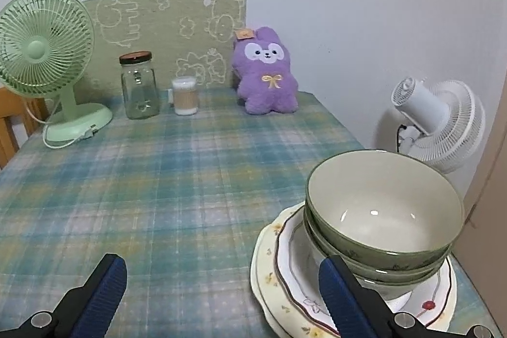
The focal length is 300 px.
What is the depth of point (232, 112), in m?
0.645
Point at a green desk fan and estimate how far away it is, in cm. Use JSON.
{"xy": [42, 36], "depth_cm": 40.6}
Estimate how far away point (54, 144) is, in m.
0.556
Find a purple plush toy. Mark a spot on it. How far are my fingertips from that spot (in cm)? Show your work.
Where the fingertips would meet: at (224, 262), depth ≈ 12.9 cm
Purple plush toy: at (268, 87), depth ≈ 60.7 cm
Ahead = object depth − fingertip depth = 60.7 − 12.9 = 47.8 cm
Right of the fingertips ≈ 9.7 cm
Down from the fingertips ≈ -23.2 cm
Distance = √(ahead² + right² + down²) = √(47.8² + 9.7² + (-23.2)²) = 54.0 cm
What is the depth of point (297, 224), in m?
0.287
